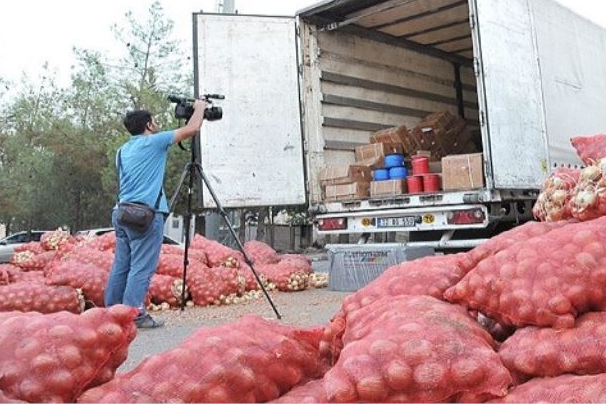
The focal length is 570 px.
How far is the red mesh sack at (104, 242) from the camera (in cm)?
661.7
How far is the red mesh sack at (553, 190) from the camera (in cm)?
273.8
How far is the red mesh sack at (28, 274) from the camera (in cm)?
572.3
